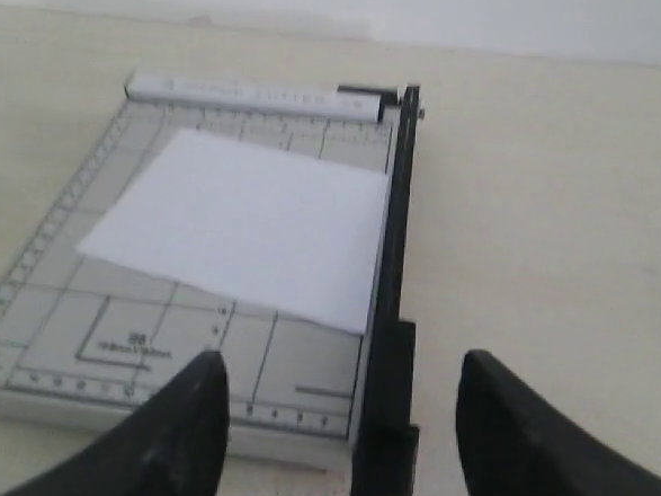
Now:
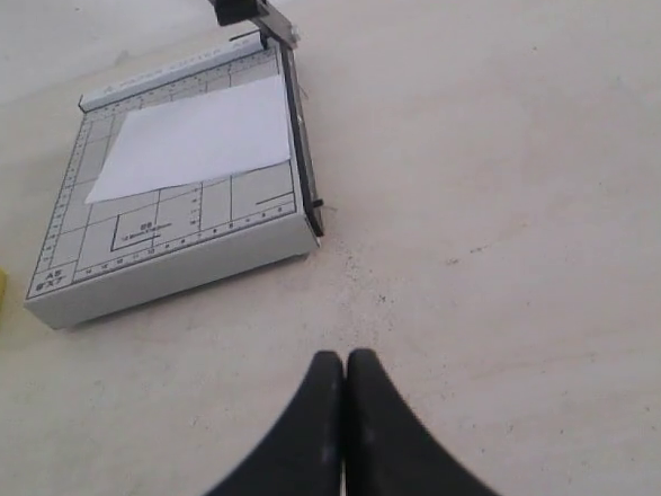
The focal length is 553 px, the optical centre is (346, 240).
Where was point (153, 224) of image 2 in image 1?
[148, 343]
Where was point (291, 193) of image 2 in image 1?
[348, 398]
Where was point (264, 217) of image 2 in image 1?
[299, 421]
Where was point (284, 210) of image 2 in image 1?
[330, 425]
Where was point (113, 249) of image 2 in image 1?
[80, 356]
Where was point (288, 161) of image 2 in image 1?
[360, 338]
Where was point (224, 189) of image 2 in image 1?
[260, 335]
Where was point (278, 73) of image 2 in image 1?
[385, 173]
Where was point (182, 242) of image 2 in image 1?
hidden
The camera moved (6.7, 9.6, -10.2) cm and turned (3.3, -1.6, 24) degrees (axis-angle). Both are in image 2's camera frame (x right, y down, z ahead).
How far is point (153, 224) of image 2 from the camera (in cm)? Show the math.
Match in image 1: (148, 343)
Lens distortion: small
Corrected for the turn = (148, 343) rotated by (-3.3, 1.6, -24) degrees = (228, 444)
Shift in y = 444 - 224 = 220 px
Pixels from centre = 444 - 240 = 204 px
Depth = (focal length * move down - pixels from centre * move ahead) / shift = (553 * 9.6 - 204 * (-10.2)) / 220 = (5308.8 - (-2080.8)) / 220 = 7389.6 / 220 = 33.6 cm
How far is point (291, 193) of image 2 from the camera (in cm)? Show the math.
Match in image 1: (348, 398)
Lens distortion: small
Corrected for the turn = (348, 398) rotated by (-3.3, 1.6, -24) degrees = (435, 414)
Shift in y = 414 - 193 = 221 px
Pixels from centre = 414 - 240 = 174 px
Depth = (focal length * move down - pixels from centre * move ahead) / shift = (553 * 9.6 - 174 * (-10.2)) / 221 = (5308.8 - (-1774.8)) / 221 = 7083.6 / 221 = 32.1 cm
